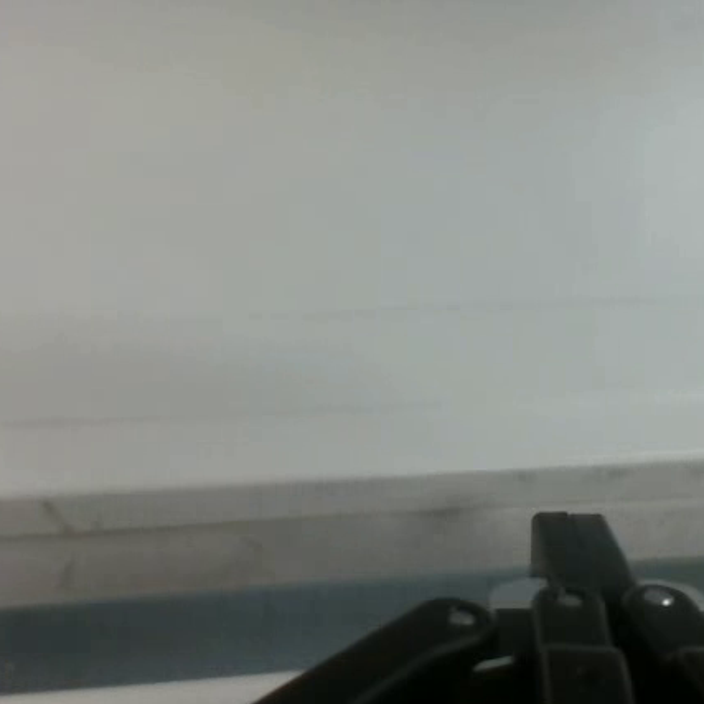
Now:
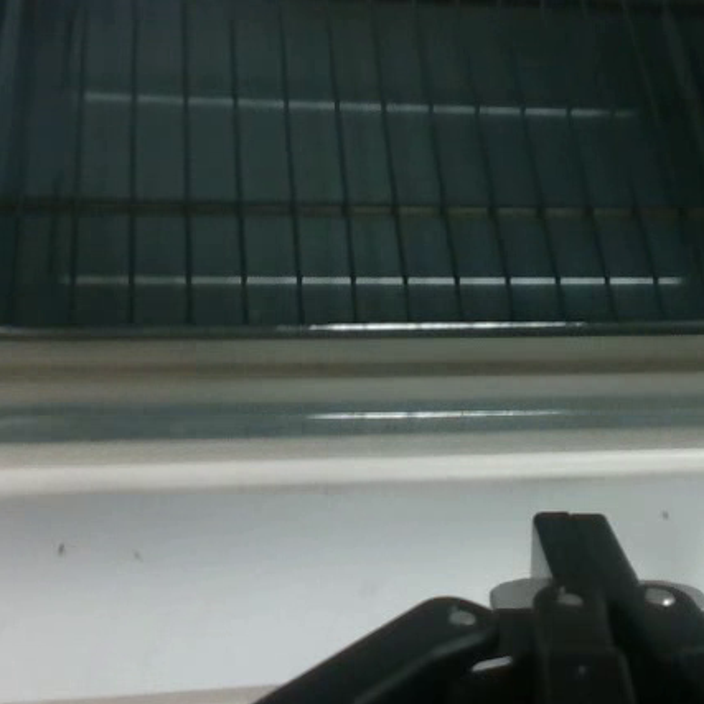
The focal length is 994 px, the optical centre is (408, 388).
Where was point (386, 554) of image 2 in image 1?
out of view
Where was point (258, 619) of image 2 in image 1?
out of view
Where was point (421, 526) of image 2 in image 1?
out of view
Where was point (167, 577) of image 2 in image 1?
out of view
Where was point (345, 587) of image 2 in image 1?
out of view
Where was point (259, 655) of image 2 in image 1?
out of view
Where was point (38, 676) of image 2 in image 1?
out of view
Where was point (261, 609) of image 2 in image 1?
out of view
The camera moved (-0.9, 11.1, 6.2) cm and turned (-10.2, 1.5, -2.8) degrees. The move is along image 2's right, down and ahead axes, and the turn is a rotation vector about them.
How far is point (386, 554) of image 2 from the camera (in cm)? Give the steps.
Match in image 1: out of view, so can't triangulate
Estimated depth ≈ 43.1 cm
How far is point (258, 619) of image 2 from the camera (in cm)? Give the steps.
Match in image 1: out of view, so can't triangulate
Estimated depth ≈ 41.1 cm
